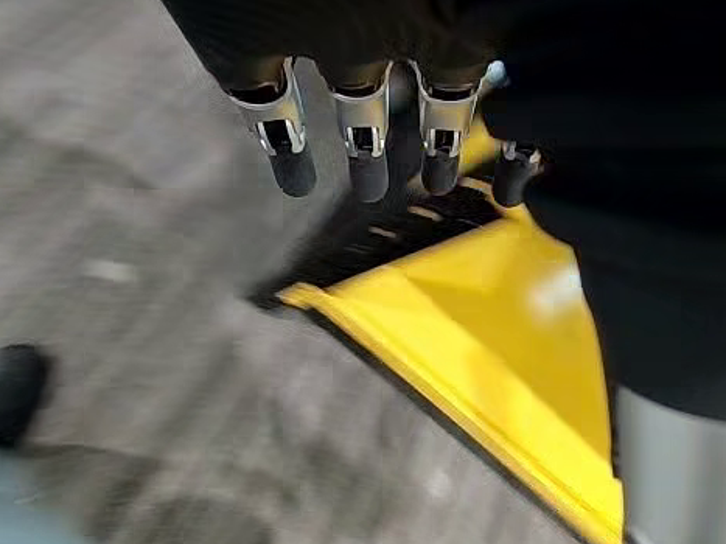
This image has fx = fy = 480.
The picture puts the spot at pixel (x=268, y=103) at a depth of 136mm.
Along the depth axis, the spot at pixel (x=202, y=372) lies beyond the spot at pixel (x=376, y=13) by 576mm.
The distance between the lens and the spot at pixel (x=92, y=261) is 621mm.
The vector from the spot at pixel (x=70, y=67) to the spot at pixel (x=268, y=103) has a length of 671mm.
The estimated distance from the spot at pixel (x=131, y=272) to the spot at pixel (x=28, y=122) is 215mm.
